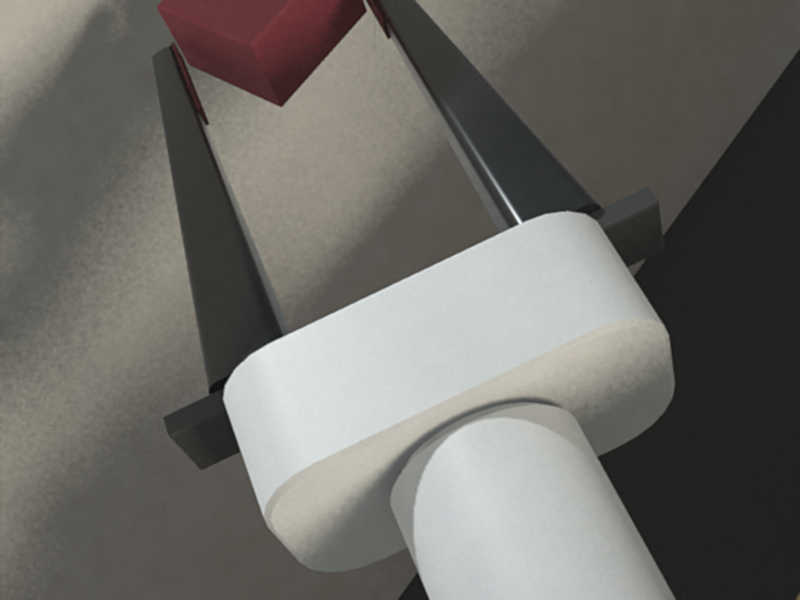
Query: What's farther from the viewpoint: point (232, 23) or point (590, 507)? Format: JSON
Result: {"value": "point (232, 23)"}
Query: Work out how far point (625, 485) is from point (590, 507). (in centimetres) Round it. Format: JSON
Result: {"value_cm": 115}
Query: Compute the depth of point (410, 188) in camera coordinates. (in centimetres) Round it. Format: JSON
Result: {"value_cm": 69}
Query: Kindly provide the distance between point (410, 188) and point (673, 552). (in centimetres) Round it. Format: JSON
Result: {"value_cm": 76}
